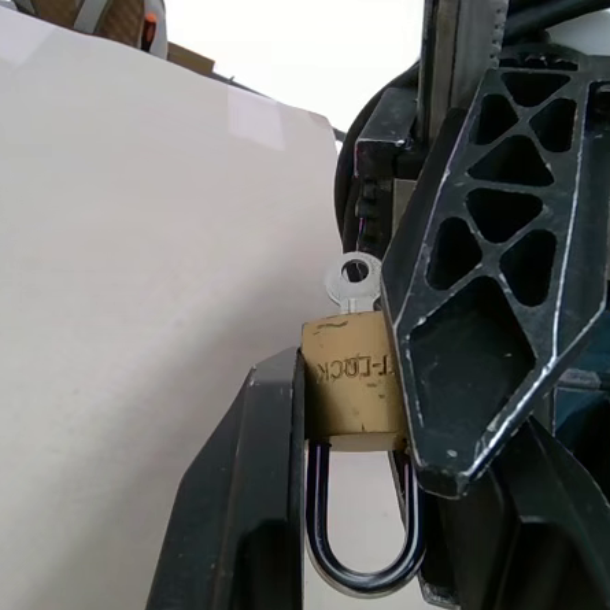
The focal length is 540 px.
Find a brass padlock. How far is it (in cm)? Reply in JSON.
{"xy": [351, 395], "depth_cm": 8.5}
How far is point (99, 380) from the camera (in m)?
0.259
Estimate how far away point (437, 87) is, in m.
0.090
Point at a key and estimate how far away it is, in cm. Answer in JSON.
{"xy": [357, 281], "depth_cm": 10.9}
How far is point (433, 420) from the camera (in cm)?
6.1
